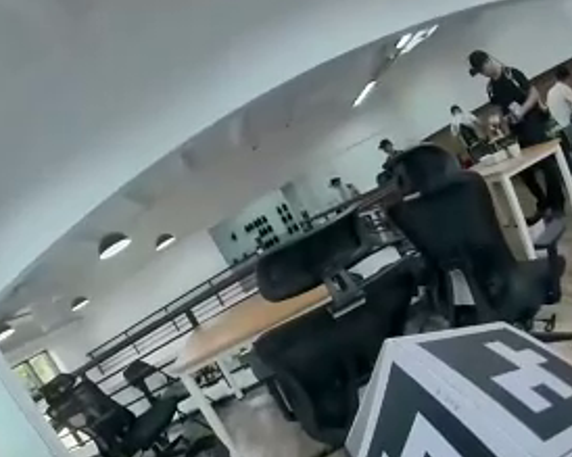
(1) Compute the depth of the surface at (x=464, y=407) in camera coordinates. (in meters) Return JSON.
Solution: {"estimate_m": 0.07}
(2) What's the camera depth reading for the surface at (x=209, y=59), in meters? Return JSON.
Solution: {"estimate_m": 2.57}
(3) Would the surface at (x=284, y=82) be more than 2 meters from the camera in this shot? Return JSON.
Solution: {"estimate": true}
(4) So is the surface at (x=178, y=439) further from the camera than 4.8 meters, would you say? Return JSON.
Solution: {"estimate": false}
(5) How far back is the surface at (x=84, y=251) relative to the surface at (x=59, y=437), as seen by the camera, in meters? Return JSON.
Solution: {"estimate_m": 1.24}
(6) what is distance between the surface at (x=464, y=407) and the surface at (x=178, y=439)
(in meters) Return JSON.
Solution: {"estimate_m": 2.65}
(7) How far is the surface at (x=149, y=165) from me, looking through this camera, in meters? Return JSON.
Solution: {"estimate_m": 2.55}
